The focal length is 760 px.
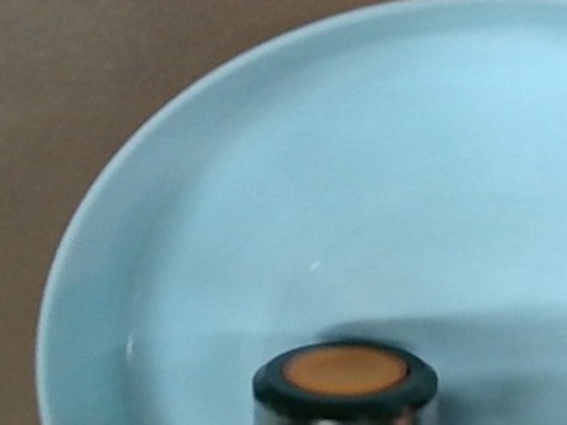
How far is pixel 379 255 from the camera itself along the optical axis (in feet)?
0.48

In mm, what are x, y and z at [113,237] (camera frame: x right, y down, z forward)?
(-31, 5, 148)

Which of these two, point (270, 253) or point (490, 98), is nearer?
point (490, 98)

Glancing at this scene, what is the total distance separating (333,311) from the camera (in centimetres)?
15.3

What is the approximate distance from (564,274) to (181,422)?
89 millimetres

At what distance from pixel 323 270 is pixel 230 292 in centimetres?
2.0

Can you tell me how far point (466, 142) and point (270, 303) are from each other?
0.05 meters

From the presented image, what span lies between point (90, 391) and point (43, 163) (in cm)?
4.7

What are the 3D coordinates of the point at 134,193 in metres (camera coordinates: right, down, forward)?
(-0.026, -0.004, 0.143)

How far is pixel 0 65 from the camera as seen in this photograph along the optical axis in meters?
0.15

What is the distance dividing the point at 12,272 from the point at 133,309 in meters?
0.03

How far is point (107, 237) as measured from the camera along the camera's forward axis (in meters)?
0.15

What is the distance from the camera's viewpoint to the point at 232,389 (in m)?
0.17

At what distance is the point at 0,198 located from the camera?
0.544 feet

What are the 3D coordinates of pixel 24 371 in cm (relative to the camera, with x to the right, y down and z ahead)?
(-5.9, 3.7, 18.5)

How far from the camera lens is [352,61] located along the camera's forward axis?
12.9cm

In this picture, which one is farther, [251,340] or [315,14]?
[251,340]

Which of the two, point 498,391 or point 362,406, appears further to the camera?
point 498,391

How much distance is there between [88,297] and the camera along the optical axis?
0.505 feet

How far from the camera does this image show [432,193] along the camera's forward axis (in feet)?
0.45
